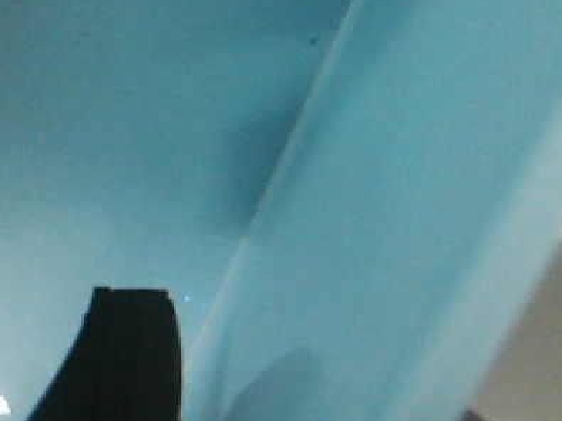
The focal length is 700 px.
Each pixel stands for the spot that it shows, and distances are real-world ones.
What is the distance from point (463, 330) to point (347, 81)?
64mm

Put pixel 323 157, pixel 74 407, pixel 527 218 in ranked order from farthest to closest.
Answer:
1. pixel 323 157
2. pixel 74 407
3. pixel 527 218

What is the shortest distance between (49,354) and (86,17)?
74 mm

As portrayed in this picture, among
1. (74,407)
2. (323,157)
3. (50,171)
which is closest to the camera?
(74,407)

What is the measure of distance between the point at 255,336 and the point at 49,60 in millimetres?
65

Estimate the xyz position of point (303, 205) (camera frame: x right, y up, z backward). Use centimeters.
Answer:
(0.4, 0.1, -12.0)

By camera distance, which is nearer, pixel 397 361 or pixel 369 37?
pixel 397 361

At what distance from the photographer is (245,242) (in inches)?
6.00

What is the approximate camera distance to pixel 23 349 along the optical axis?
15.4cm

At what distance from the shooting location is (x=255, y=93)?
0.139 metres

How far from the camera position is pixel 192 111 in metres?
0.139

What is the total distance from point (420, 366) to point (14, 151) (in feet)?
0.328

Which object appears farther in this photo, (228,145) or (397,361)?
(228,145)

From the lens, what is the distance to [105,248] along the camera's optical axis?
0.148 meters

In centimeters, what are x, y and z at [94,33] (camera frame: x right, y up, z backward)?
(-3.5, 3.4, -13.0)

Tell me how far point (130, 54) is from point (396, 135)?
0.064 metres

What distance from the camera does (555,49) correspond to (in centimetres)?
6.1

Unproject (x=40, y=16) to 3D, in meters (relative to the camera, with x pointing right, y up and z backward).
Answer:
(-0.045, 0.036, -0.127)

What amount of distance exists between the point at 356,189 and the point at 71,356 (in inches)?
1.72

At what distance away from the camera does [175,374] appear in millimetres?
95

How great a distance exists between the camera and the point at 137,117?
5.44 inches

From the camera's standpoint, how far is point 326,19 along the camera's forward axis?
0.135 metres
